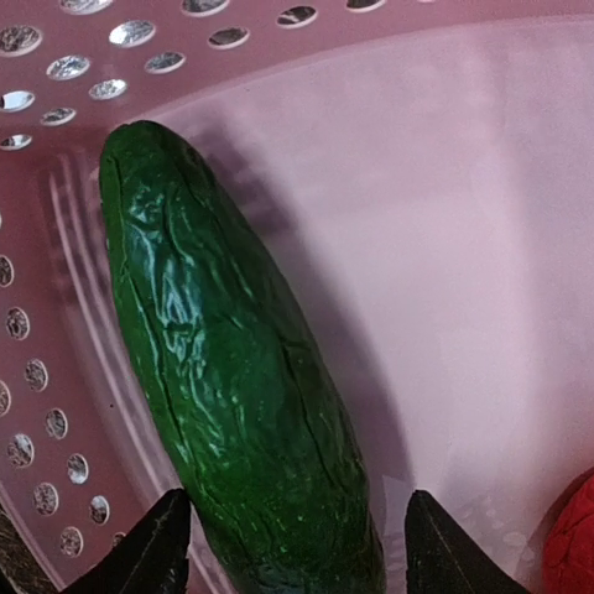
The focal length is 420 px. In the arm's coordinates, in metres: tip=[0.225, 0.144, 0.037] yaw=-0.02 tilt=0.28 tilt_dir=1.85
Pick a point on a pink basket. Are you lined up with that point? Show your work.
Pink basket: pixel (465, 178)
Spot straight below the gripper: (298, 512)
Offset right in the image ≈ 0.040 m
Offset up in the image ≈ 0.080 m
Image right, in the arm's axes = (cos(yaw), sin(yaw)) = (cos(-0.02), sin(-0.02)) = (1.000, -0.020)
Image up, in the arm's axes = (-sin(yaw), cos(yaw)) = (0.020, 1.000)
Move = offset right · image right + offset up · image up = 0.040 · (1.000, -0.020) + 0.080 · (0.020, 1.000) = (0.042, 0.079) m
New position = tip + move = (0.225, 0.144) + (0.042, 0.079) = (0.267, 0.223) m
Distance to move = √(0.042² + 0.079²) = 0.089 m
Lined up (within 0.02 m)? 0.089 ≥ 0.02, so no
